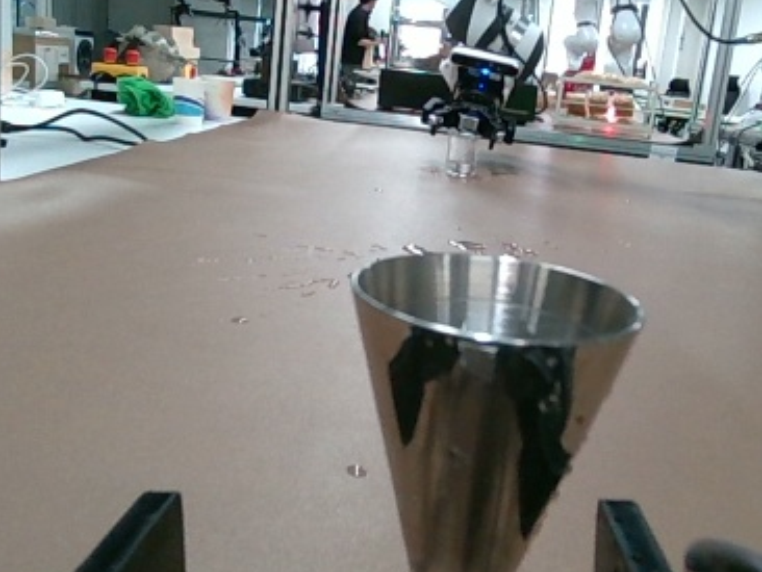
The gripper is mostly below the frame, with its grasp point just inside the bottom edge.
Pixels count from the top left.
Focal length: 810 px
1. Say the move that gets the fingers lined up with the jigger at (496, 356). A rough figure will do.
right 1 in, then up 2 in
